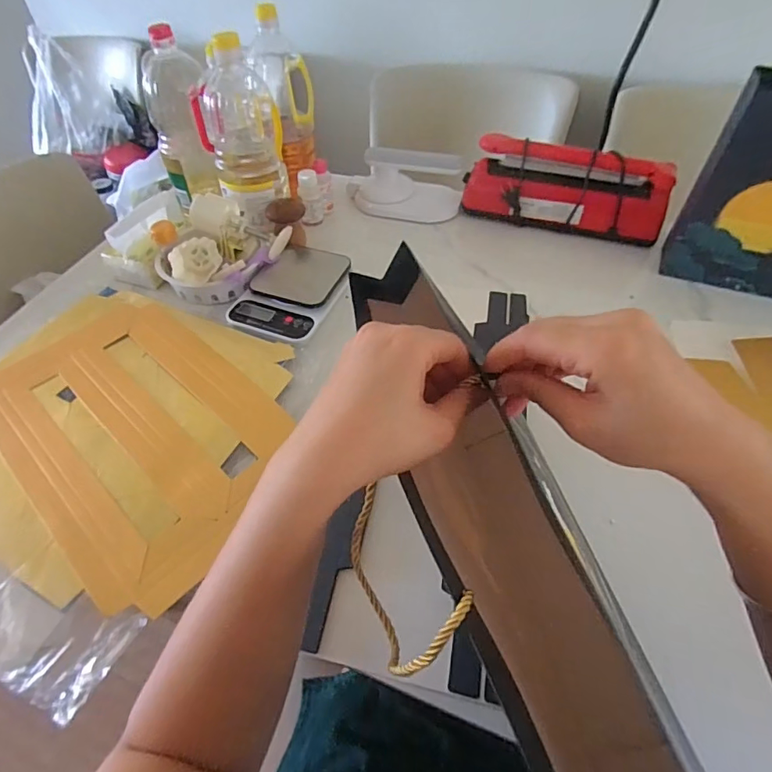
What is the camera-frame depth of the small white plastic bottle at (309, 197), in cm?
83.0
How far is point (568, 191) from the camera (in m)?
0.745
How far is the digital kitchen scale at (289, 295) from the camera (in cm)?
72.7
